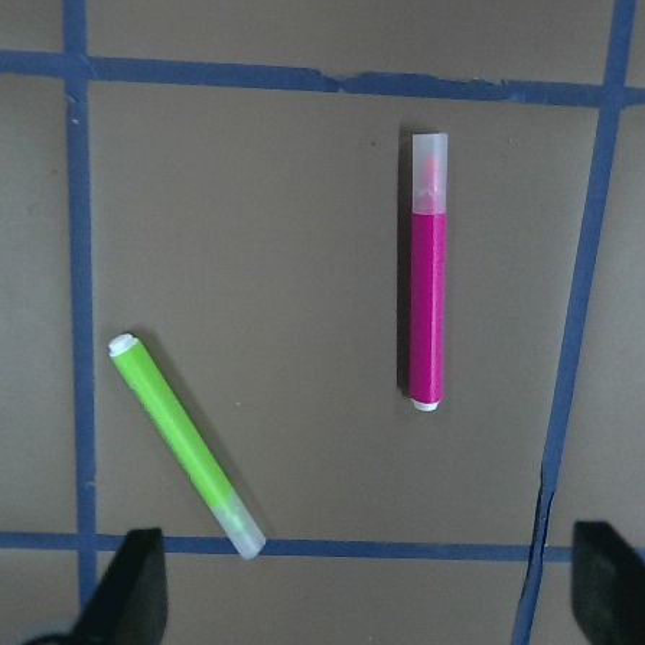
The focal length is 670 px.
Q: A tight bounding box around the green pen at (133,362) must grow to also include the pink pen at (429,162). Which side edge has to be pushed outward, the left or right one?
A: Right.
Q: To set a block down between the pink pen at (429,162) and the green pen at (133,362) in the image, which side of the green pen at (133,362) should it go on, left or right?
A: Right.
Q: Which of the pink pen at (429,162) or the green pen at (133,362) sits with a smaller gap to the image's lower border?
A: The green pen.
